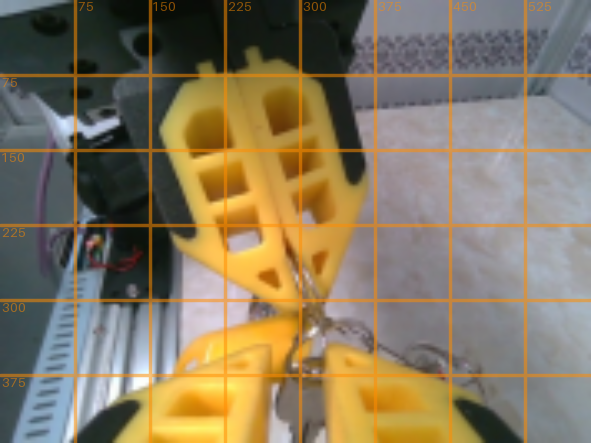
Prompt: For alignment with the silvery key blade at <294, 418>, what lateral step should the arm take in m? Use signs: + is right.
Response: -0.001

